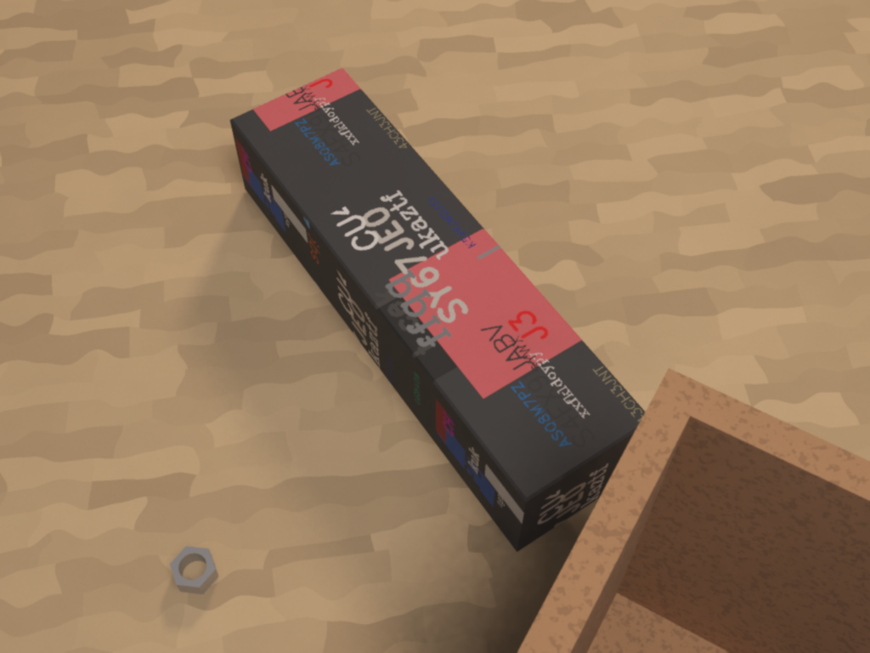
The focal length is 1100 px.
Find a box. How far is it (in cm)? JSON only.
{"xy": [437, 306], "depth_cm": 35.8}
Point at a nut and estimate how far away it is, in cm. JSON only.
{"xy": [188, 559], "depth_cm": 35.0}
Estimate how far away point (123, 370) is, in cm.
39.2
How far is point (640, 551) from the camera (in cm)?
31.3
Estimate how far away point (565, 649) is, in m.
0.218
